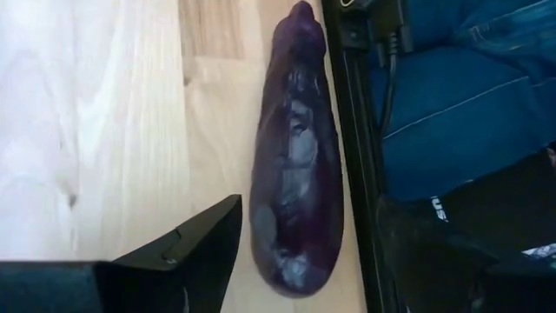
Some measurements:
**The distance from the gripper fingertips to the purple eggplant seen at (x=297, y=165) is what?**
2.5cm

